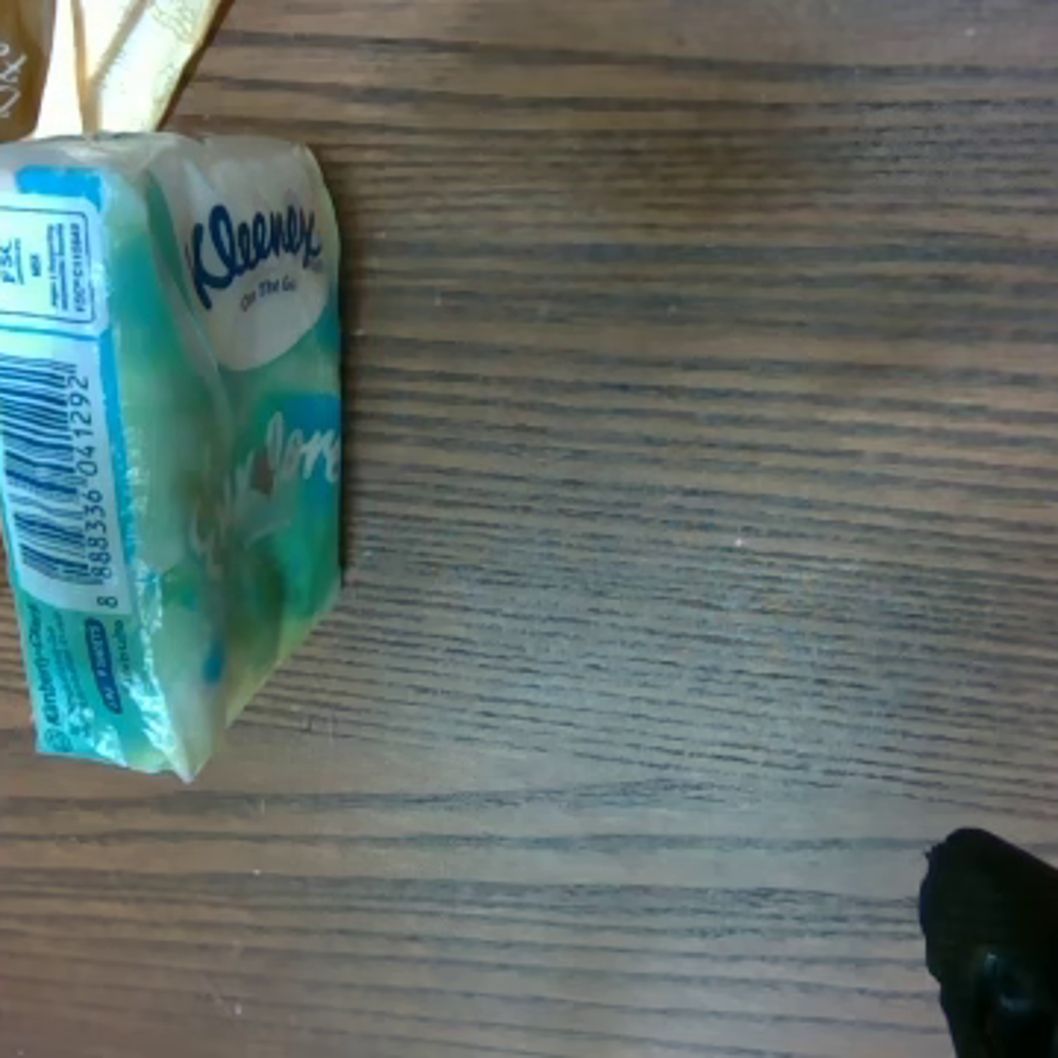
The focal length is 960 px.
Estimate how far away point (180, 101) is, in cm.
13.7
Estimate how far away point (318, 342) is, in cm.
13.2
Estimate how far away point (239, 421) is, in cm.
11.7
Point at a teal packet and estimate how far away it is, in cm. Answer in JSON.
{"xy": [142, 245], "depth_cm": 9.3}
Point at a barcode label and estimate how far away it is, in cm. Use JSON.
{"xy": [45, 386], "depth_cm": 9.9}
